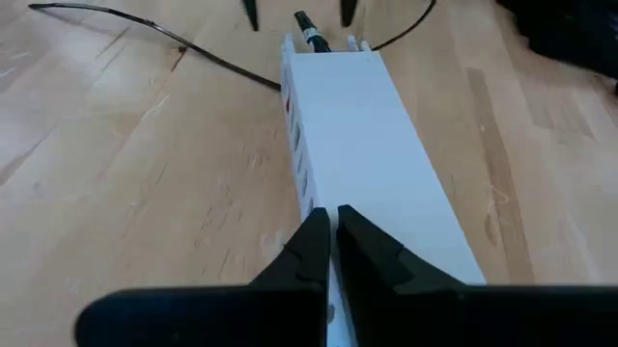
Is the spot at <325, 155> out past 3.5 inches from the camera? Yes.
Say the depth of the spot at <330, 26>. Close to 10.2 inches.
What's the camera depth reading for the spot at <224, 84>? It's about 8.1 inches away.
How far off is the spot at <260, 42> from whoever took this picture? Its depth is about 9.3 inches.
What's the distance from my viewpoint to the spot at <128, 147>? About 6.8 inches.
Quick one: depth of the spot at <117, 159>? The spot at <117, 159> sits about 6.6 inches away.
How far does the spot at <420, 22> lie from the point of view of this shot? 10.9 inches from the camera.
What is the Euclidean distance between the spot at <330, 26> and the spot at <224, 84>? About 4.3 inches, straight-line.
